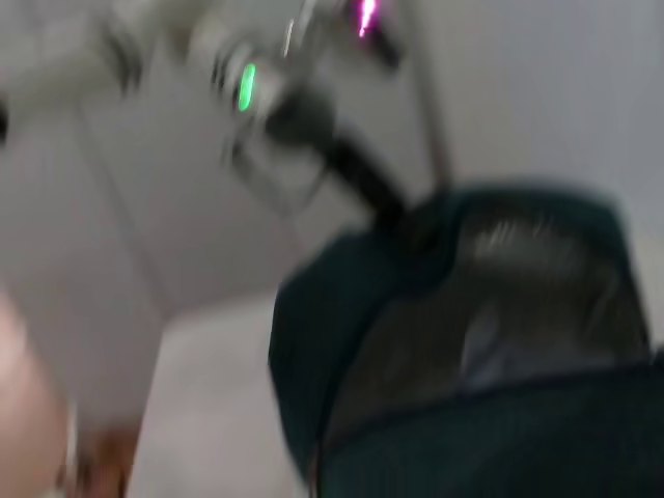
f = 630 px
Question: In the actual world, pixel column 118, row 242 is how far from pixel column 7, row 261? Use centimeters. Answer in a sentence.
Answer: A string stretched from pixel column 118, row 242 to pixel column 7, row 261 would measure 22.4 centimeters.

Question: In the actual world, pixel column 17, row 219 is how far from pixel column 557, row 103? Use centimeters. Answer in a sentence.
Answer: A string stretched from pixel column 17, row 219 to pixel column 557, row 103 would measure 101.0 centimeters.

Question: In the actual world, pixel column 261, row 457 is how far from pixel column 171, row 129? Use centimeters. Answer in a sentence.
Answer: A string stretched from pixel column 261, row 457 to pixel column 171, row 129 would measure 82.3 centimeters.

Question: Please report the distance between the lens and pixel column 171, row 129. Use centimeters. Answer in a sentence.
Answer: The depth of pixel column 171, row 129 is 117.6 centimeters.

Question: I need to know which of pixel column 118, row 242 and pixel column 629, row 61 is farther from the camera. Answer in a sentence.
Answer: Between pixel column 118, row 242 and pixel column 629, row 61, the object deeper in the scene is pixel column 118, row 242.

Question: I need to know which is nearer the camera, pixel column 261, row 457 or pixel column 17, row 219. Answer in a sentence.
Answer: Out of pixel column 261, row 457 and pixel column 17, row 219, closest to the camera is pixel column 261, row 457.

